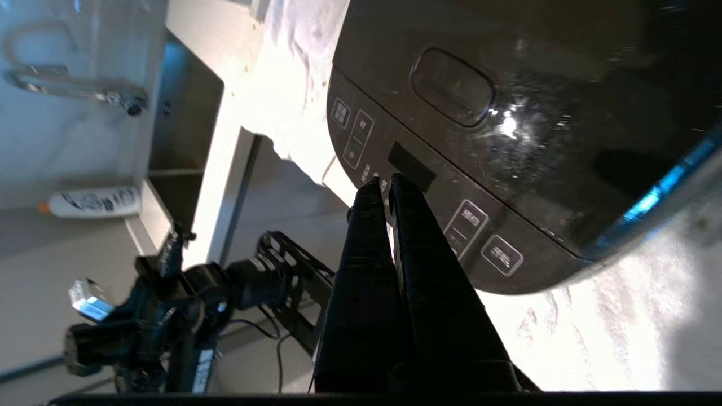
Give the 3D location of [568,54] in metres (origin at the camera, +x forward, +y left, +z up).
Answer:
(0.171, -0.100, 0.072)

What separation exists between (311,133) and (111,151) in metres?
0.958

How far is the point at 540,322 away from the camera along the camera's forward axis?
0.378 metres

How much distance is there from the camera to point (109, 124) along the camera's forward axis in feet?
3.781

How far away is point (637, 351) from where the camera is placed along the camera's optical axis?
32.3cm

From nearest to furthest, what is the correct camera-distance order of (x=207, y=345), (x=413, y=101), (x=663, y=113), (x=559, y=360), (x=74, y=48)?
1. (x=663, y=113)
2. (x=413, y=101)
3. (x=559, y=360)
4. (x=207, y=345)
5. (x=74, y=48)

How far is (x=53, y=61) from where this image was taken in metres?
0.975

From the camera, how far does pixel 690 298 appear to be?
0.293 meters

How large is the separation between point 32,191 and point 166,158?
411mm

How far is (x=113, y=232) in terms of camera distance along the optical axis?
1.292 m

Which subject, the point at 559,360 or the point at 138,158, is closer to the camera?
the point at 559,360

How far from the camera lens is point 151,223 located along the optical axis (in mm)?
1265

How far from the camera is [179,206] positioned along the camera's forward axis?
1214mm

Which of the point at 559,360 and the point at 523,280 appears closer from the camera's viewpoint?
the point at 523,280

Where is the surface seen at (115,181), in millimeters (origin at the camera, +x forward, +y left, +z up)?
(1278, 868, 85)

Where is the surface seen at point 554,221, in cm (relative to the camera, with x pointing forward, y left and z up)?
(18.7, -10.2, -0.9)

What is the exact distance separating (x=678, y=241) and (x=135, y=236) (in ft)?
4.796

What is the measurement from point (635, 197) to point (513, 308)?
0.877 ft

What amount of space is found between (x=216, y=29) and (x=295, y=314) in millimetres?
661

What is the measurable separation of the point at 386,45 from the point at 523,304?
0.996 ft

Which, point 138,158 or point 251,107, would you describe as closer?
point 251,107

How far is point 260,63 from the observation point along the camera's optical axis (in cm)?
71.0

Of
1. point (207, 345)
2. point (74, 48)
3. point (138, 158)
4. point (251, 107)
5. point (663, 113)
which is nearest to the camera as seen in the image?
point (663, 113)
